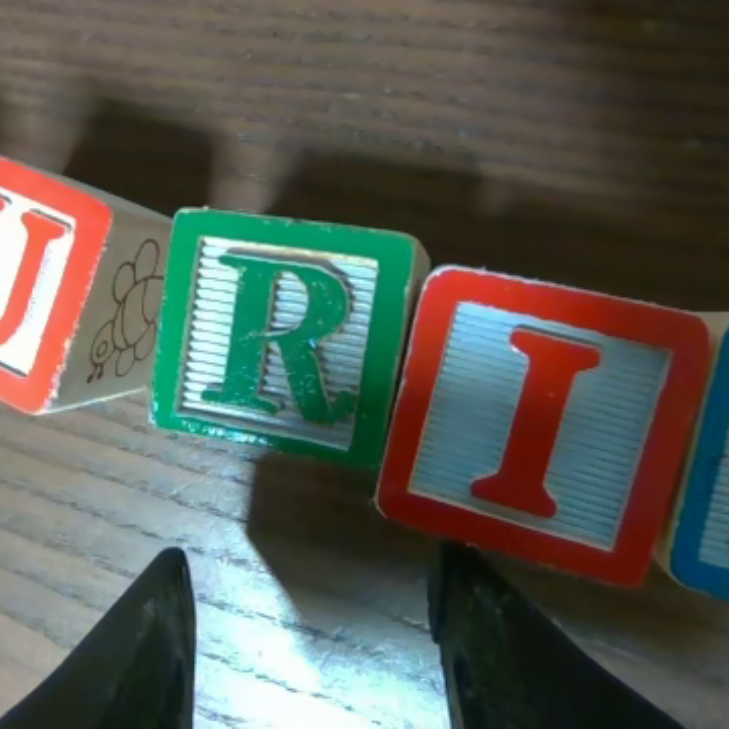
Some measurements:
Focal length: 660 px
I need to know whether the cube at (x=27, y=276) is less than 0.02 meters from the hand's fingertips. Answer: No
How far sideways, vertically and forward or back is the block at (x=557, y=371) from the tool tip? Answer: Along the gripper's own axes, the block at (x=557, y=371) is offset from the fingertips by 0.028 meters right, 0.041 meters up and 0.008 meters back.
